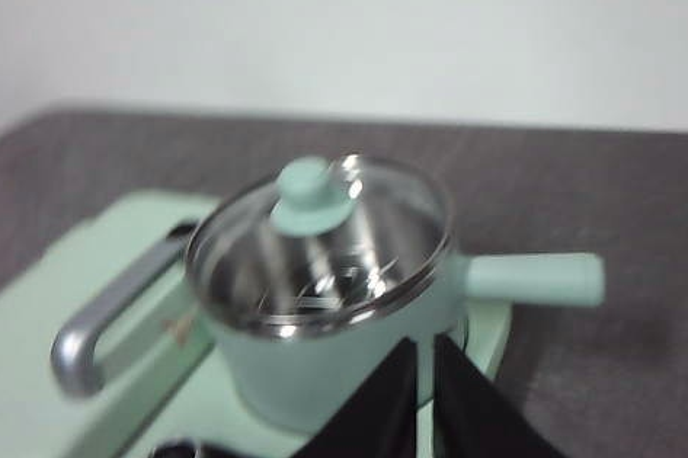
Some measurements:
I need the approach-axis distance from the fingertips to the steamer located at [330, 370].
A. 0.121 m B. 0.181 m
B
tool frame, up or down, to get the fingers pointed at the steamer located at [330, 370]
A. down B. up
A
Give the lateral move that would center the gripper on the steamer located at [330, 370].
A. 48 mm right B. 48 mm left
B
